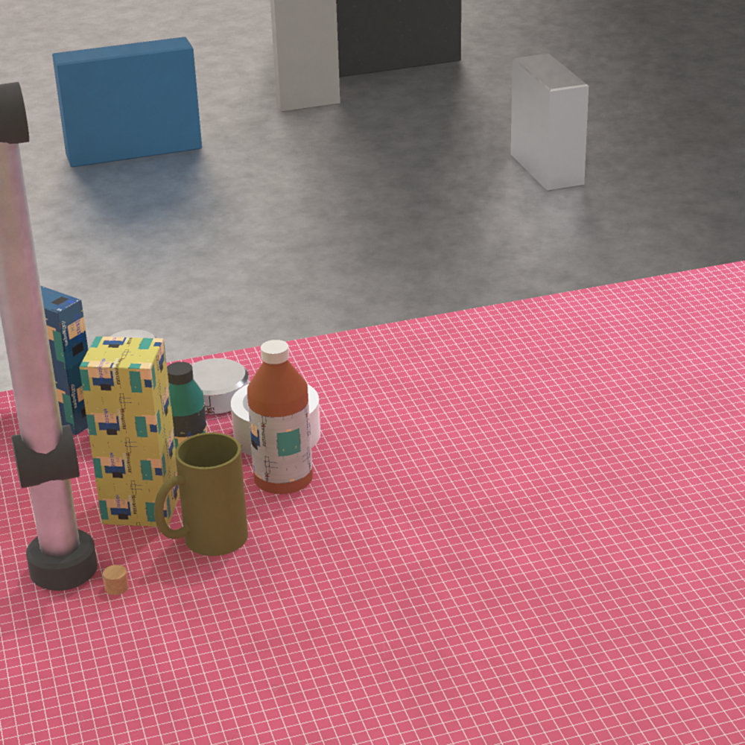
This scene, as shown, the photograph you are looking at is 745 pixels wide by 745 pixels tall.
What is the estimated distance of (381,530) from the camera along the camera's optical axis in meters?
1.700

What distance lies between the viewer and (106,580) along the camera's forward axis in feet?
5.281

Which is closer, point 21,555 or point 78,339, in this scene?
point 21,555

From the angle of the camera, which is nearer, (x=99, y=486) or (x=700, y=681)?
(x=700, y=681)

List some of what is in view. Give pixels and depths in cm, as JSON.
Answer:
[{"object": "box", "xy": [130, 428], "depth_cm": 165.1}, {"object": "bottle", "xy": [279, 423], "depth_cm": 171.4}]

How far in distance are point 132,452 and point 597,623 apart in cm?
51.7

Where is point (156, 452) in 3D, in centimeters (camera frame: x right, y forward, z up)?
(-22.9, 166.4, -8.5)

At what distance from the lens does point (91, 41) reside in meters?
5.002

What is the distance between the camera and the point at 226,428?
6.180ft

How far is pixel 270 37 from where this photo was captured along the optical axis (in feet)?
16.358

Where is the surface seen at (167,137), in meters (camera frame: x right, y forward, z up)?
(-0.544, 4.171, 0.625)

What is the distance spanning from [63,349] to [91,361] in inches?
7.96

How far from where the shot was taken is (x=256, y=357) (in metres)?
2.027

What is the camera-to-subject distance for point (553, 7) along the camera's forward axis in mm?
5172

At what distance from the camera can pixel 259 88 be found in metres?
4.601

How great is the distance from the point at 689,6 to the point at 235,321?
2.455 meters

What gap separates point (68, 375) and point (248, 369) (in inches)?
10.08

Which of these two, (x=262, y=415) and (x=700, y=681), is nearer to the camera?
(x=700, y=681)
